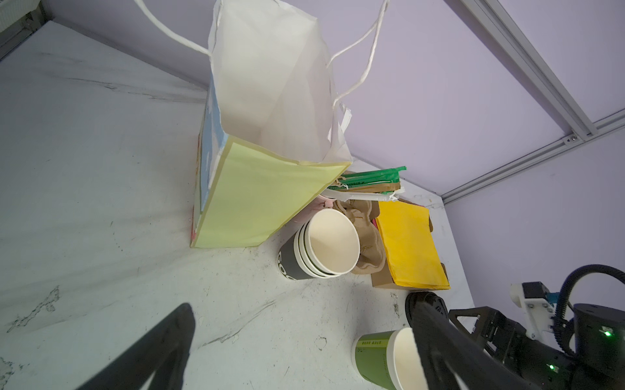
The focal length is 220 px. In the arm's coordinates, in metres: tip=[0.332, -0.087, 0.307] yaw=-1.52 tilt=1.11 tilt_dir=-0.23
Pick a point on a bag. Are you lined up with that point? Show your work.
Bag: pixel (250, 157)
Where the gripper would land if lowered vertically: (200, 337)
Gap right in the image ≈ -0.026 m (as if seen from straight overhead; perspective puts the point's pixel right of the landing spot)
Gap up in the image ≈ 0.099 m
Image right, in the arm's axes = (cos(yaw), sin(yaw)) = (cos(-1.52), sin(-1.52)) = (0.051, -0.999)
Image up, in the arm's axes = (-sin(yaw), cos(yaw)) = (0.999, 0.051)
Move = gap right × image right + gap up × image up = -0.026 × (0.051, -0.999) + 0.099 × (0.999, 0.051) = (0.098, 0.031) m
Goal = tip + move = (0.332, -0.087) + (0.098, 0.031) = (0.430, -0.056) m
Distance to move = √(0.098² + 0.031²) = 0.103 m
Lined up (within 0.02 m)? 0.103 ≥ 0.02, so no
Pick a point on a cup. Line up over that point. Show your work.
Cup: pixel (385, 355)
Where the gripper would land if lowered vertically: (200, 337)
Gap right in the image ≈ 0.254 m
Gap up in the image ≈ -0.023 m
Image right, in the arm's axes = (cos(yaw), sin(yaw)) = (cos(-1.52), sin(-1.52)) = (0.051, -0.999)
Image up, in the arm's axes = (-sin(yaw), cos(yaw)) = (0.999, 0.051)
Move = gap right × image right + gap up × image up = 0.254 × (0.051, -0.999) + (-0.023) × (0.999, 0.051) = (-0.010, -0.255) m
Goal = tip + move = (0.332, -0.087) + (-0.010, -0.255) = (0.322, -0.342) m
Distance to move = √((-0.010)² + (-0.255)²) = 0.255 m
Lined up before the move (within 0.02 m)? 0.255 ≥ 0.02, so no
